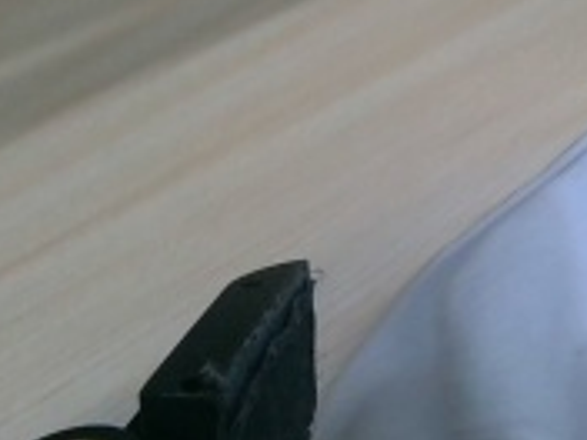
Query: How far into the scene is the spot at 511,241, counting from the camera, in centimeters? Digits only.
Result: 14.4
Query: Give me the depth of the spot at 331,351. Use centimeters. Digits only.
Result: 13.7
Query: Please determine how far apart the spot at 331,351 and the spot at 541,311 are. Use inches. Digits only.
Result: 1.6
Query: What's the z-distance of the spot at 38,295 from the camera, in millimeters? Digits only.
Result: 150
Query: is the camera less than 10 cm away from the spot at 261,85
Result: no
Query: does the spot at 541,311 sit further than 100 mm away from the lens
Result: yes
